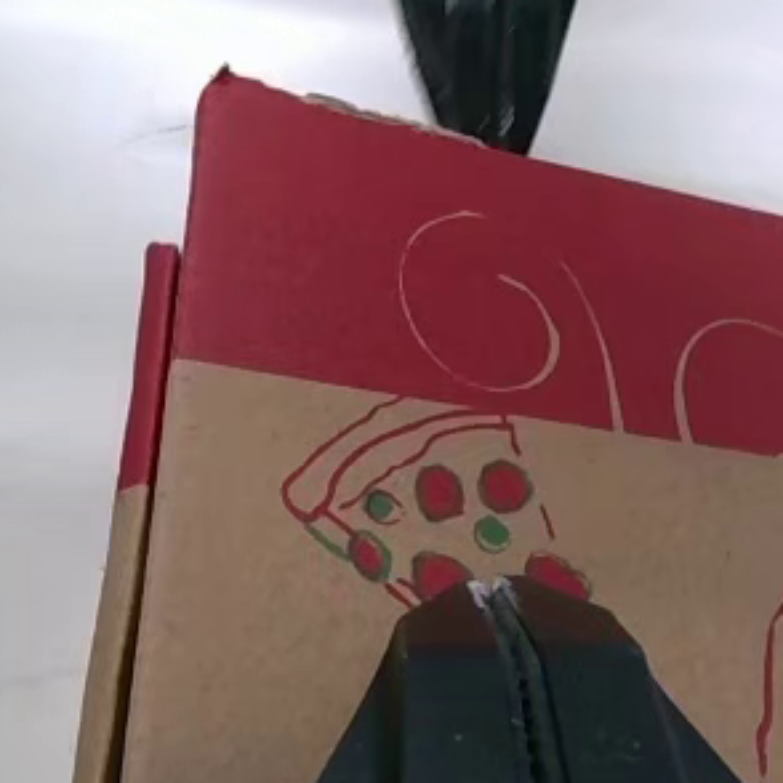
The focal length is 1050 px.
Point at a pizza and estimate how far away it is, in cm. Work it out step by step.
Position in the image: (419, 494)
Edges: (286, 506), (536, 494)
Apparent size = √((536 - 286)² + (506 - 494)²) = 250 px
Actual size ≈ 2.9 cm
Distance = focal length × actual size / apparent size = 1050 × 2.9 / 250 = 12.2 cm
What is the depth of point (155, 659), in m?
0.10
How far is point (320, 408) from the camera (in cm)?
11.6
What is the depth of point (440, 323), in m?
0.13
